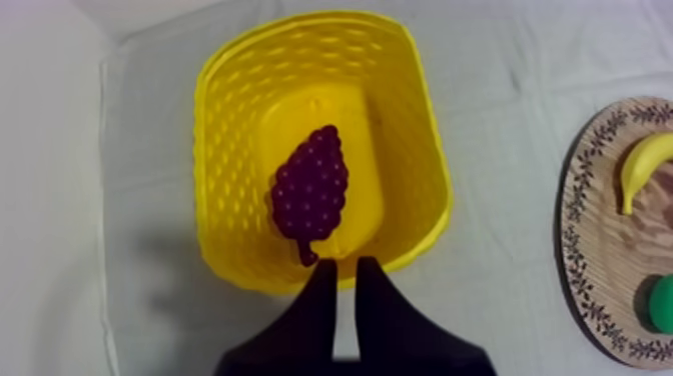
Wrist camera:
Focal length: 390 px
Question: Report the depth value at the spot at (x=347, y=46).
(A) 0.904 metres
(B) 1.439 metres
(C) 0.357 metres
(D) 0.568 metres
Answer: C

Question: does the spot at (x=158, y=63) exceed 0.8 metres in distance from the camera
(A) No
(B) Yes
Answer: A

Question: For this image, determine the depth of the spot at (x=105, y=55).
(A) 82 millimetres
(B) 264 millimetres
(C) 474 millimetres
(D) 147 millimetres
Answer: C

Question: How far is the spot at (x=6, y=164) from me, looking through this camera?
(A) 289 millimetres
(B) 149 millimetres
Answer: A

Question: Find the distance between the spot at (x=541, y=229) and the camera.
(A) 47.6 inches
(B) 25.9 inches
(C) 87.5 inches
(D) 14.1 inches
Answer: D

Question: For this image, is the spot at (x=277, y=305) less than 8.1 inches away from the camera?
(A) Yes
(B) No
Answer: B

